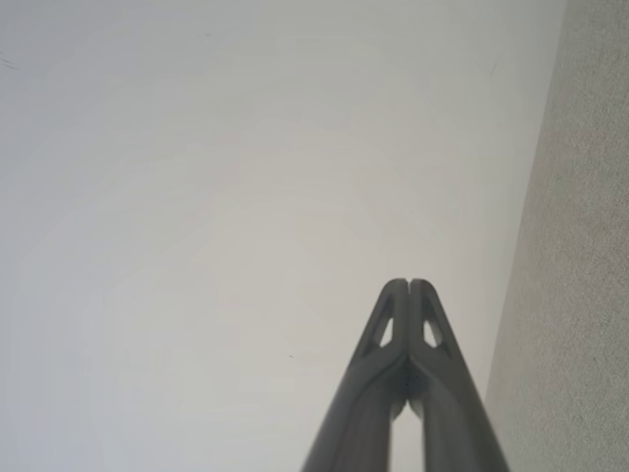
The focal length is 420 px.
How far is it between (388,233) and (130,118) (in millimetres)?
372

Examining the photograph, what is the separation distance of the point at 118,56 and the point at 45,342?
1.525 feet

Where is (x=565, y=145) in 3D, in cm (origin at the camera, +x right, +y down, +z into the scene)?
(16.0, -5.9, 24.8)

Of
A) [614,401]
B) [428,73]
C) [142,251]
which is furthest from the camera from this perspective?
[142,251]

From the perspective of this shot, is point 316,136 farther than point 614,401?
Yes

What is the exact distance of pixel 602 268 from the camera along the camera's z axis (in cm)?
19.8

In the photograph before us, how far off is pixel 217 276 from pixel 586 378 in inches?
22.38

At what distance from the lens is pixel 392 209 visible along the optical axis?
2.015 ft

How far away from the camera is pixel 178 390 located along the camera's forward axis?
0.802m

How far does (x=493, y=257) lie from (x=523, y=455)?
1.178 ft

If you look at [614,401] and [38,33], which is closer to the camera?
[614,401]

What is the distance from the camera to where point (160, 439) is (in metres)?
0.860

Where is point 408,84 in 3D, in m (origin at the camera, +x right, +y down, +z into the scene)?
(0.120, -0.195, 0.538)

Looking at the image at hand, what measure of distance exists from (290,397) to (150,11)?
24.47 inches

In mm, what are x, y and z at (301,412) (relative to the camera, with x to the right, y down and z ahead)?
(-23, 327, 799)

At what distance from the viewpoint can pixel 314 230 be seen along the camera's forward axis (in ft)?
2.117

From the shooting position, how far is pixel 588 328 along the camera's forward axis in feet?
0.693

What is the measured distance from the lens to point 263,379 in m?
0.774

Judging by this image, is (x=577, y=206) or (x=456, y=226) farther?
(x=456, y=226)

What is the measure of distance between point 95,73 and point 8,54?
0.300ft

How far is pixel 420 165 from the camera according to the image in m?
0.579

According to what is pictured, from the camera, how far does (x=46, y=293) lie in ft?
2.340

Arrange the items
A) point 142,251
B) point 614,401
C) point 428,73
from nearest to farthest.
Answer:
1. point 614,401
2. point 428,73
3. point 142,251
